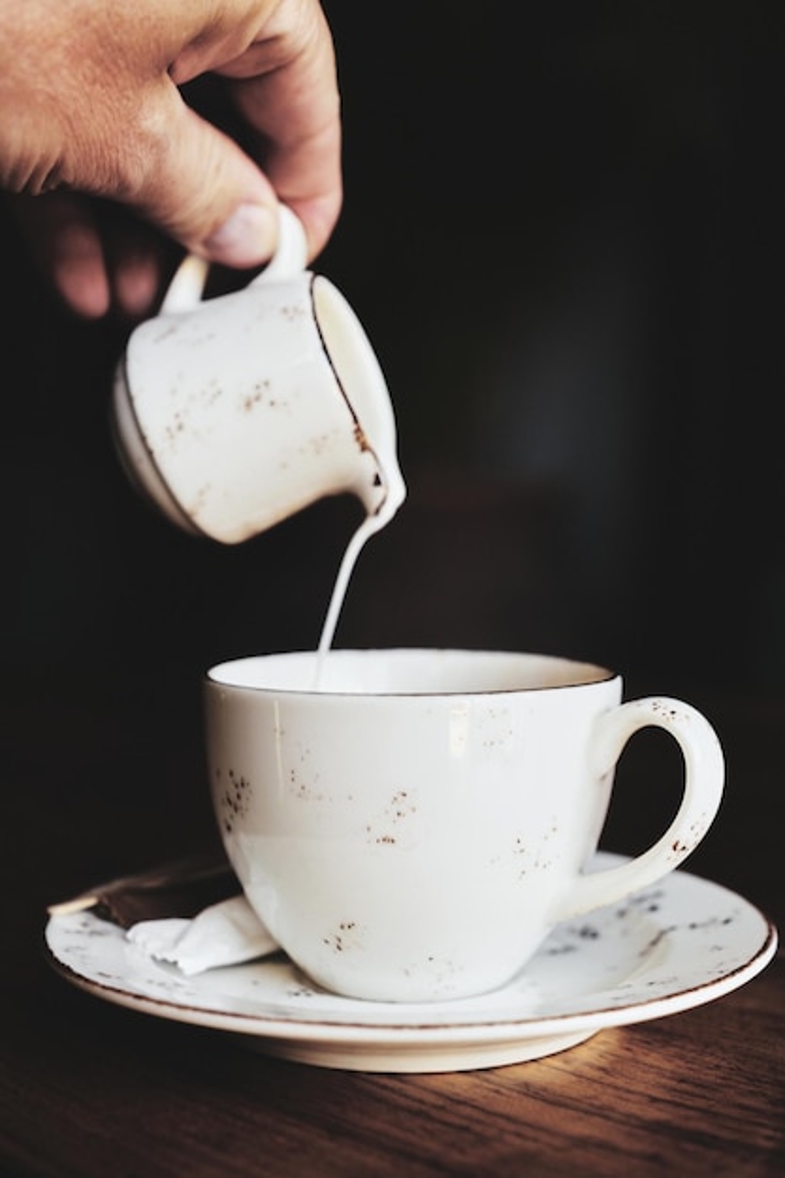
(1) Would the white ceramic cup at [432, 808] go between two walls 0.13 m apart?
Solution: Yes.
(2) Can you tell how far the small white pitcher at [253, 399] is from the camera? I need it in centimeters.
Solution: Roughly 52.6 cm.
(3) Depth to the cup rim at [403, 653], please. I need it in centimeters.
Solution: Roughly 55.3 cm.
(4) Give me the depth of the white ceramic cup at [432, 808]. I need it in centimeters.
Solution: Roughly 45.1 cm.
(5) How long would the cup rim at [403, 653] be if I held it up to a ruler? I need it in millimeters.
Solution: Roughly 98 mm.
